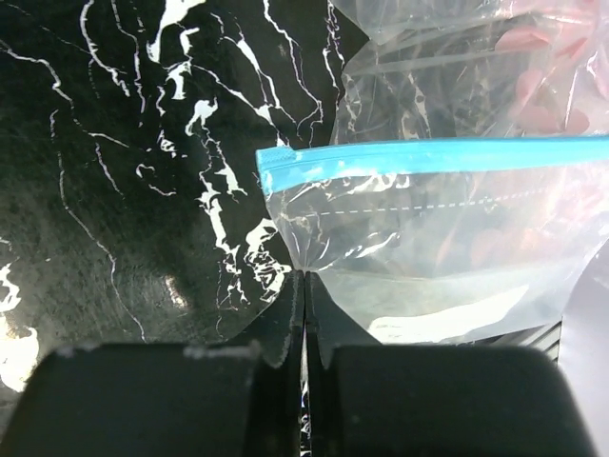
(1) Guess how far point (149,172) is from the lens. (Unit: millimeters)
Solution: 192 mm
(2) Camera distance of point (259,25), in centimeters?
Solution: 19.7 cm
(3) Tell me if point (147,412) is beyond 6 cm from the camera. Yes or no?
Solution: no
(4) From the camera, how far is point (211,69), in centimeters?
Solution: 19.2 cm
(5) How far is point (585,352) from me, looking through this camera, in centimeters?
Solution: 44.1 cm
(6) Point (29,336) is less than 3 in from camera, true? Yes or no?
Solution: no
